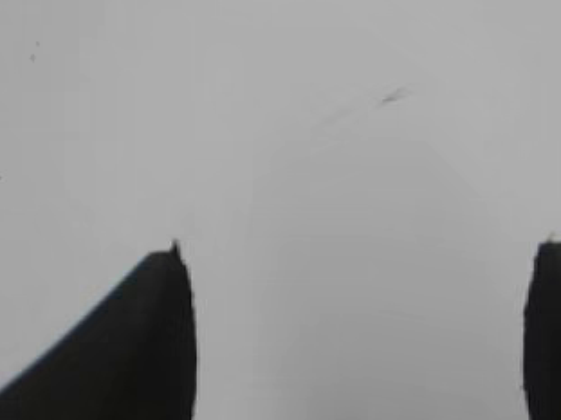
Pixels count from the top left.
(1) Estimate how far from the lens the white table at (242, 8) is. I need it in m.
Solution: 0.409 metres
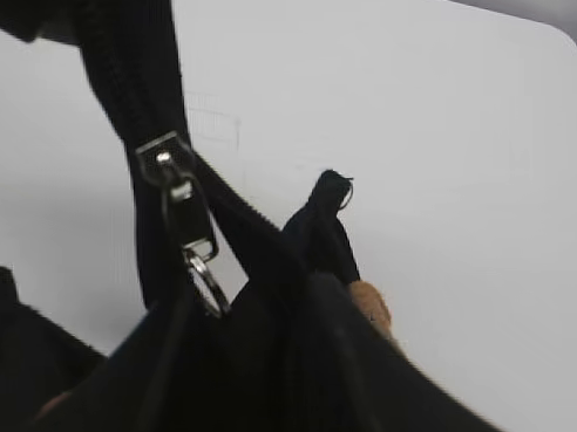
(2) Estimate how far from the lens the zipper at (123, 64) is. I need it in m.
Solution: 0.088 metres
